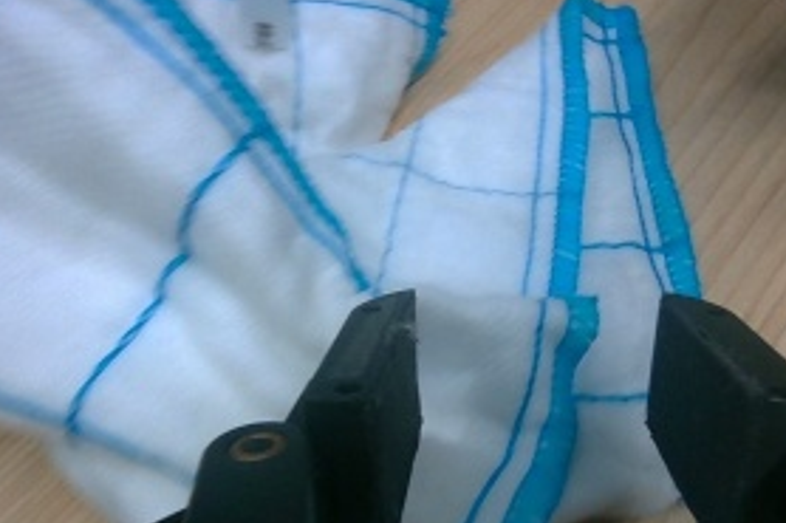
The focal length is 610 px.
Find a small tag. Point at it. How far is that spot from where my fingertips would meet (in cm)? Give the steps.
Where the fingertips would meet: at (536, 357), depth ≈ 11.2 cm
Small tag: at (267, 12), depth ≈ 15.9 cm
Forward = object depth - fingertip depth = 15.9 - 11.2 = 4.7 cm
Right of the fingertips ≈ -6.6 cm
Down from the fingertips ≈ -8.7 cm
Straight-line distance = √(forward² + right² + down²) = √(4.7² + (-6.6)² + (-8.7)²) = 11.9 cm
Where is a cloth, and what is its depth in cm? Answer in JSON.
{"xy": [162, 202], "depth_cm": 13.9}
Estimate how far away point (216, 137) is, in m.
0.14
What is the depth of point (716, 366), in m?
0.08
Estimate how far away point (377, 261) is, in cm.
14.7
